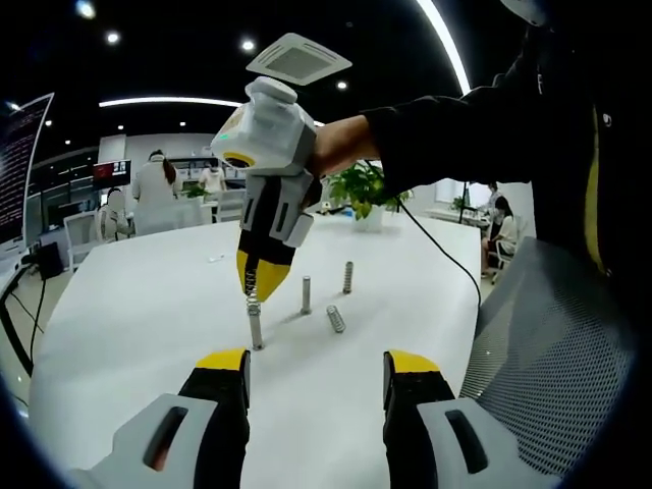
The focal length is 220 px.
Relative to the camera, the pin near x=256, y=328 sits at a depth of 22.5 centimetres.
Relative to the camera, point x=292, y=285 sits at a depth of 41.1 centimetres.
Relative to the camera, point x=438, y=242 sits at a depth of 84.6 centimetres.
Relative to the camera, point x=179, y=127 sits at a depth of 404.0 centimetres.
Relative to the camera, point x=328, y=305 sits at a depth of 34.6 centimetres.
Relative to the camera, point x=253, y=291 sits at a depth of 21.5 centimetres.
